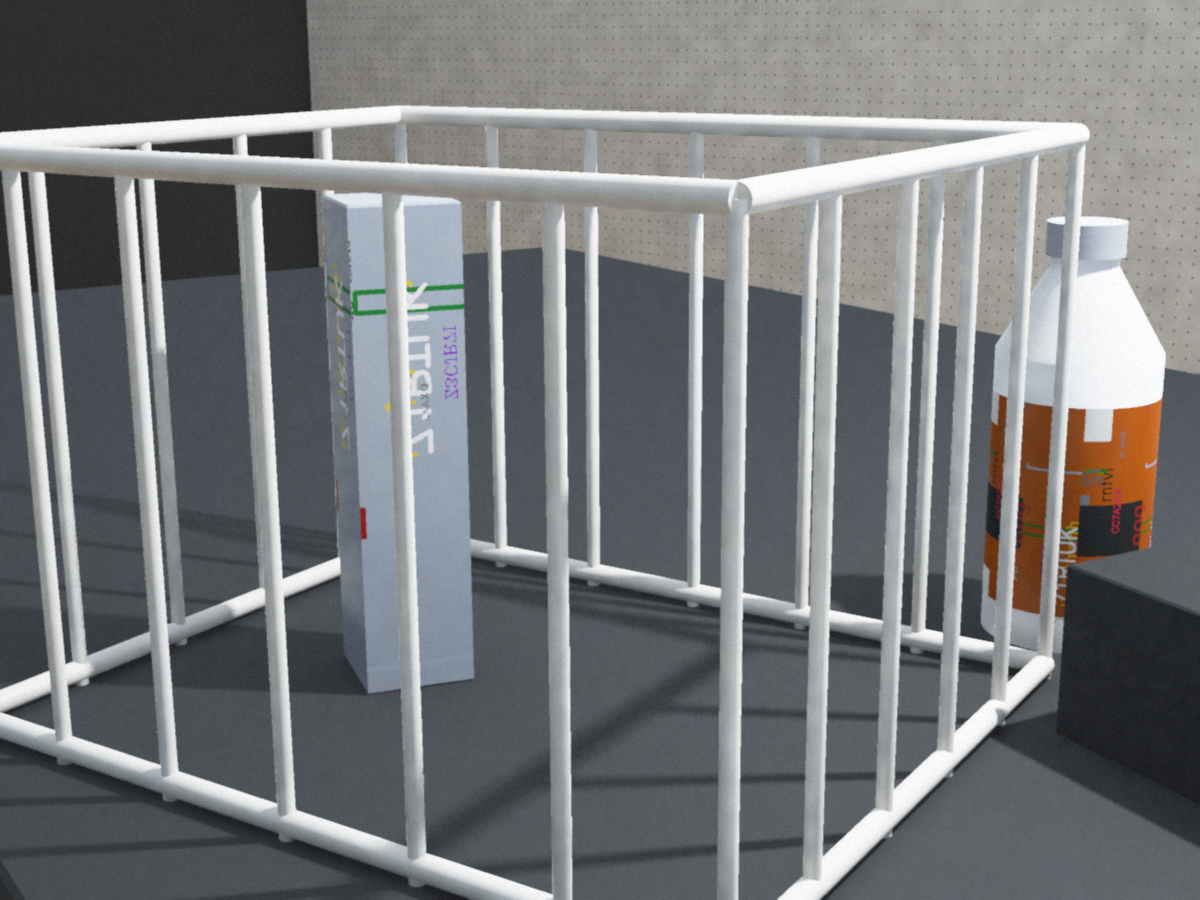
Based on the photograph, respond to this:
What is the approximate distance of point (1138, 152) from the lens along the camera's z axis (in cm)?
316.3

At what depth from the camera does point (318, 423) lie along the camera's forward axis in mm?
1034

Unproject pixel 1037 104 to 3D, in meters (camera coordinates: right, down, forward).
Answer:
(0.861, -0.680, 3.266)

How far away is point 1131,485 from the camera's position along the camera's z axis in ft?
2.084

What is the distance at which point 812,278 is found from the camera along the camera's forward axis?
0.642 meters

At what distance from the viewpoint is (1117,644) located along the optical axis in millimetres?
545

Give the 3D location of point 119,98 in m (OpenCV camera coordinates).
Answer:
(-1.166, -0.853, 4.027)

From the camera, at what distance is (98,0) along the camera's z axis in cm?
394.1

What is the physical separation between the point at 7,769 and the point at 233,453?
0.422 meters

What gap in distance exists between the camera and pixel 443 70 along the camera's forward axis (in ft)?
13.770

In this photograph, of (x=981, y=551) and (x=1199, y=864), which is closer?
(x=1199, y=864)

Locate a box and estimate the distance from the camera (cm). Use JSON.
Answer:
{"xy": [372, 436], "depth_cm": 59.1}

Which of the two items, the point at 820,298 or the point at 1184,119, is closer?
the point at 820,298

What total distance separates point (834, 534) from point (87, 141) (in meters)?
0.394

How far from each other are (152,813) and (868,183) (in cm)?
29.4

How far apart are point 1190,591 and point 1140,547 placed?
116mm

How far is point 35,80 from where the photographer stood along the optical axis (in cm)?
384.0

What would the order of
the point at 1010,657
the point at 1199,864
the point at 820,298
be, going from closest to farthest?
the point at 820,298
the point at 1199,864
the point at 1010,657
